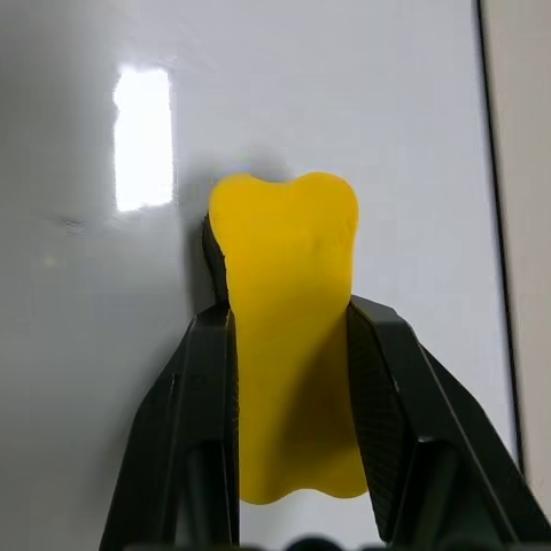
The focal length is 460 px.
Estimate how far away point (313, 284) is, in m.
0.092
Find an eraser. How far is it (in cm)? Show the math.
Location: (285, 276)
Opposite edges: (282, 181), (291, 491)
Span in pixels = sqrt((291 - 282)^2 + (491 - 181)^2) = 310 px
Actual span: about 6.3 cm
Depth = focal length * actual span / span in pixels = 460 * 6.3 / 310 = 9.3 cm
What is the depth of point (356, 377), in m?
0.085
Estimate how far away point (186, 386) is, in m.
0.068
